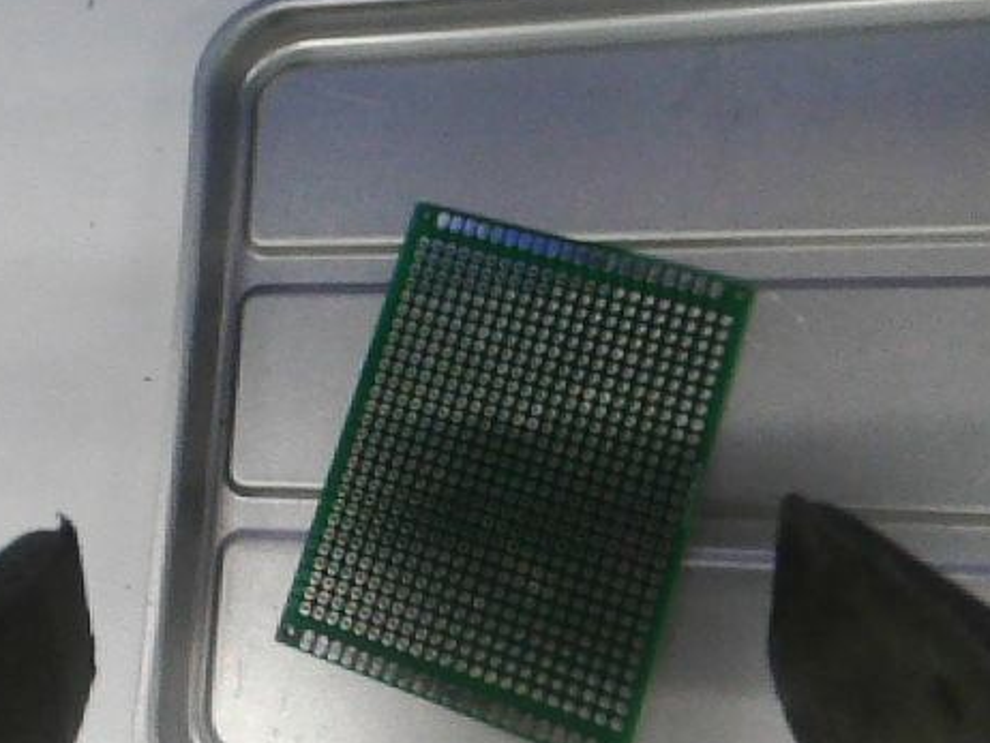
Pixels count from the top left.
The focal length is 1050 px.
Query: Operator check: the shallow silver-grey metal tray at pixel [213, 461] left or right of TCP?
A. right
B. left
Result: B.
Query: Looking at this frame, how far are the fingertips from the green perforated circuit board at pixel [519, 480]?
A. 6 cm
B. 4 cm
C. 14 cm
D. 9 cm
Result: A.
Query: How far forward must the end effector still travel before its fingertips draw level with the shallow silver-grey metal tray?
A. 12 cm
B. 3 cm
C. 7 cm
D. 4 cm
Result: C.
